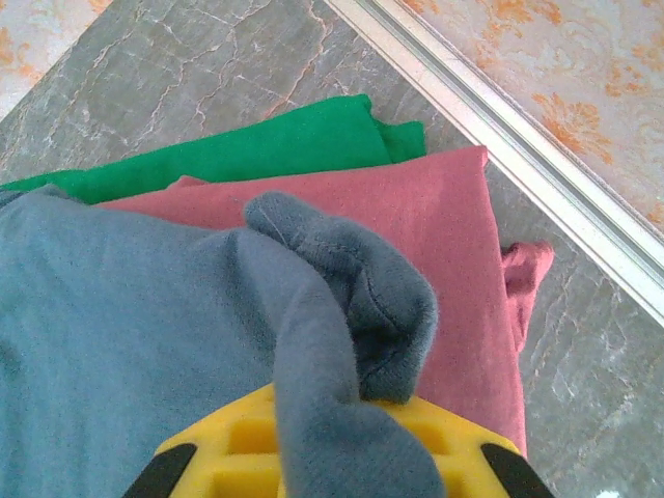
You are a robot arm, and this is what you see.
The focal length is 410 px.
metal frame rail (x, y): <519, 135>
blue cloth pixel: <126, 332>
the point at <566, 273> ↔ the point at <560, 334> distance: 3cm
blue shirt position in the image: <341, 446>
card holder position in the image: can't see any card holder
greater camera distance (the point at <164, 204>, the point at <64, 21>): the point at <64, 21>
